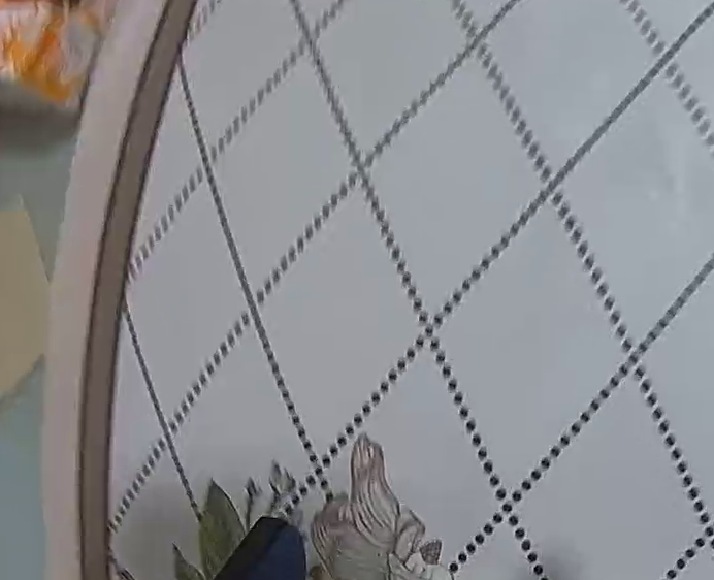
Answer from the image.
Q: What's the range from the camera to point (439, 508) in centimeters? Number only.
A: 21.1
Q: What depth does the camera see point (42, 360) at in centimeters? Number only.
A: 26.7
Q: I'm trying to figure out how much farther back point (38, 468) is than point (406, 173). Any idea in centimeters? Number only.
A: 5.2
